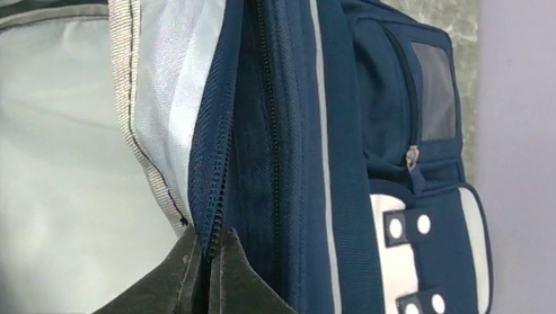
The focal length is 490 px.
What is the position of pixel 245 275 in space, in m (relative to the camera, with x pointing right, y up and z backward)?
(-0.007, -0.024, -0.100)

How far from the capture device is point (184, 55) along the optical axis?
0.15 metres

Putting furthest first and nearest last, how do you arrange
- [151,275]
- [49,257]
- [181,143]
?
[49,257]
[181,143]
[151,275]

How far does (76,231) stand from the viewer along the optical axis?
1.009 feet

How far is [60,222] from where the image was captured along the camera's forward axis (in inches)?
12.00

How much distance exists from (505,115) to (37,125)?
0.47m

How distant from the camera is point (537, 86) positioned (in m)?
0.53

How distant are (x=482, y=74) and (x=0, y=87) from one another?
1.685 ft

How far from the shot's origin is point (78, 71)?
328 millimetres

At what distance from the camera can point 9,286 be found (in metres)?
0.28

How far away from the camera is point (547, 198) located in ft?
1.62

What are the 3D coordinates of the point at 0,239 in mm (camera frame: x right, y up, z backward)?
(-173, -51, -288)

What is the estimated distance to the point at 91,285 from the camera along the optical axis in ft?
0.99

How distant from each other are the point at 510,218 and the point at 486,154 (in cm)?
8.0

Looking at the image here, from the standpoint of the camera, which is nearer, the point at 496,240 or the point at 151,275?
the point at 151,275

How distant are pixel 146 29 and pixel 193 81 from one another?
2.3 centimetres

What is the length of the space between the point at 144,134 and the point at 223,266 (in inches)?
2.29

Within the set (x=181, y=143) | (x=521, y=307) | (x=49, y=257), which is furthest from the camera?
(x=521, y=307)

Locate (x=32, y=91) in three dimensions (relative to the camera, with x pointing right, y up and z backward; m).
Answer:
(-0.164, 0.044, -0.313)

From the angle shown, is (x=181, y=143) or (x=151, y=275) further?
(x=181, y=143)

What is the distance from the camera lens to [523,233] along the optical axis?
50.8 cm

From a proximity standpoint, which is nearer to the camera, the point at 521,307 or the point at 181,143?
the point at 181,143

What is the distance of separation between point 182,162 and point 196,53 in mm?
37
